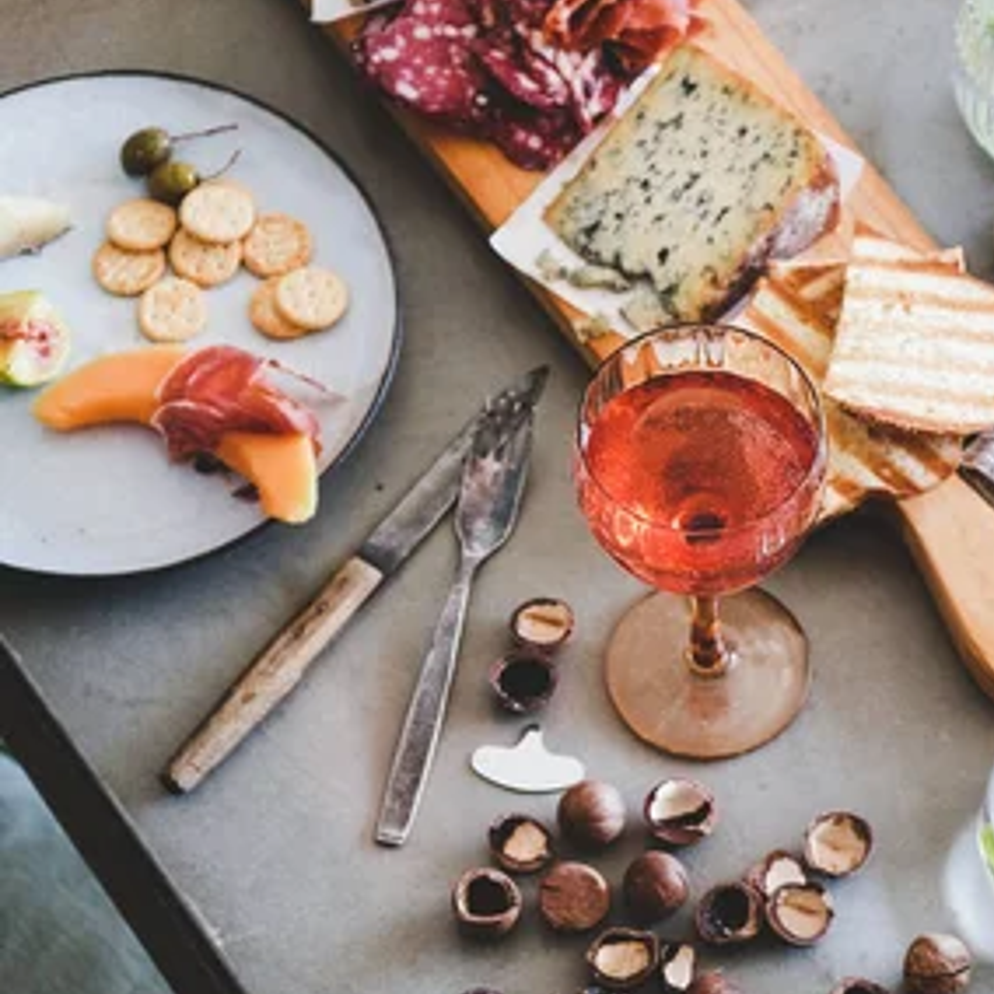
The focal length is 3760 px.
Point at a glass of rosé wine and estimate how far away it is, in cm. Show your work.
Location: (701, 530)
Opposite edges: (694, 327), (712, 757)
Size in the image = √((712 − 694)² + (757 − 327)²) = 430 px
Real size ≈ 15.2 cm
Distance from the camera = focal length × real size / size in the image = 3760 × 15.2 / 430 = 132.9 cm
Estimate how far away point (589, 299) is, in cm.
143.3
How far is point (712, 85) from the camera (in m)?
1.451
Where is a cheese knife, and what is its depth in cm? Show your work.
Location: (344, 593)
Opposite edges: (173, 792), (544, 365)
Size in the image = √((544 − 173)² + (792 − 365)²) = 566 px
Real size ≈ 20.7 cm
Distance from the camera = focal length × real size / size in the image = 3760 × 20.7 / 566 = 137.5 cm
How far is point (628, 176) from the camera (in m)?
1.448
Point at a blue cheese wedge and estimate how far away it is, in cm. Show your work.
Location: (698, 190)
Opposite edges: (572, 250), (817, 138)
Size in the image = √((817 − 572)² + (250 − 138)²) = 269 px
Real size ≈ 10.3 cm
Distance from the camera = focal length × real size / size in the image = 3760 × 10.3 / 269 = 144.0 cm
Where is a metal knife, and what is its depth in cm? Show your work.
Location: (446, 642)
Opposite edges: (386, 845), (512, 404)
Size in the image = √((512 − 386)² + (845 − 404)²) = 459 px
Real size ≈ 17.1 cm
Distance from the camera = focal length × real size / size in the image = 3760 × 17.1 / 459 = 140.1 cm
